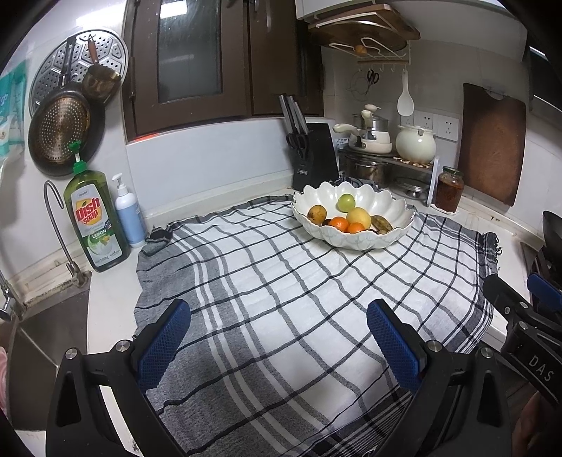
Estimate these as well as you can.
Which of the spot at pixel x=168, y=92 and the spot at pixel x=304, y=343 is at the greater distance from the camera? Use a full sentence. Measured from the camera, the farther of the spot at pixel x=168, y=92 and the spot at pixel x=304, y=343 is the spot at pixel x=168, y=92.
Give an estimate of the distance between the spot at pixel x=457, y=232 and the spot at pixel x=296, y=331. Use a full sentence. Taking depth into account, the spot at pixel x=457, y=232 and the spot at pixel x=296, y=331 are 53.3 cm apart.
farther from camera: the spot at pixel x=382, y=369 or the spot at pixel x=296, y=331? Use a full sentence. Of the spot at pixel x=382, y=369 and the spot at pixel x=296, y=331, the one farther from the camera is the spot at pixel x=296, y=331.
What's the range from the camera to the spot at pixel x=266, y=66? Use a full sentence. Looking through the camera, the spot at pixel x=266, y=66 is about 58.3 cm away.
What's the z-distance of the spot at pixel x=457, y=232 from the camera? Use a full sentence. Along the camera's viewing axis, the spot at pixel x=457, y=232 is 45.6 cm out.
